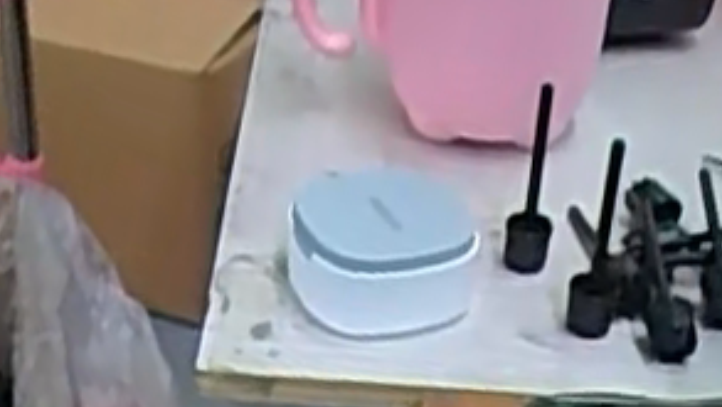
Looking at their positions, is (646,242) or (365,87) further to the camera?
(365,87)

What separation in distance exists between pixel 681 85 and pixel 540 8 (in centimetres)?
11.1

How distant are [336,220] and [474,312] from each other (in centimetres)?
5.2

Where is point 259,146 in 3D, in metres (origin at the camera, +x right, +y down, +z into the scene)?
(-0.035, -0.020, 0.545)

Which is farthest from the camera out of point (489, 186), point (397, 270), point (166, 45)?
point (166, 45)

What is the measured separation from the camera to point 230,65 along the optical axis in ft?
4.872

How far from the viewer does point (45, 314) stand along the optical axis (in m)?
0.902

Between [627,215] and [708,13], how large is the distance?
0.151 metres

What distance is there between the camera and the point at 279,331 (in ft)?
1.513

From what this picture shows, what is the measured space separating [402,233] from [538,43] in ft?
0.439

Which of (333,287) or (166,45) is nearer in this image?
(333,287)

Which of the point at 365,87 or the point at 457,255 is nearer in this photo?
the point at 457,255

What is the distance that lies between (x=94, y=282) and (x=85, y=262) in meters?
0.017

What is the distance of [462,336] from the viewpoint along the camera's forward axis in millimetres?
474

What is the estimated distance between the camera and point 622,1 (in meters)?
0.653

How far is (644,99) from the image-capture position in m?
0.608

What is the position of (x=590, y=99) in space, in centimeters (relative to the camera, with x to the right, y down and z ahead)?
(8.9, -4.0, 60.4)

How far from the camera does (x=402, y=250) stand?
1.486 ft

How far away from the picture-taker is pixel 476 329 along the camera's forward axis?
1.572ft

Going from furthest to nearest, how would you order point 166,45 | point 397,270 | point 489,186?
point 166,45 → point 489,186 → point 397,270

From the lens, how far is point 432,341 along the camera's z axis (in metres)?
0.467

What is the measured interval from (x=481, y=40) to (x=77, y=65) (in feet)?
3.599

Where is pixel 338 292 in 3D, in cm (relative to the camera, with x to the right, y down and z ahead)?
(-0.7, 2.6, 46.0)
